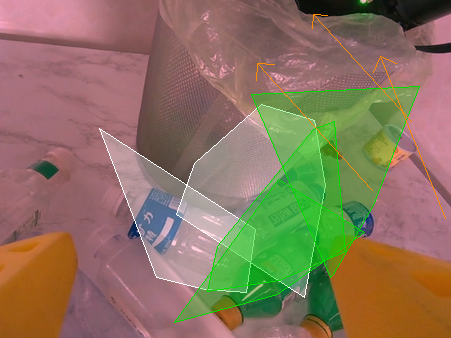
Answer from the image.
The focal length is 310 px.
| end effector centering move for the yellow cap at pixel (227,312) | Right: 2 cm and down: 21 cm. |
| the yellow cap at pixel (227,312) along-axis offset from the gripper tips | 12 cm. |
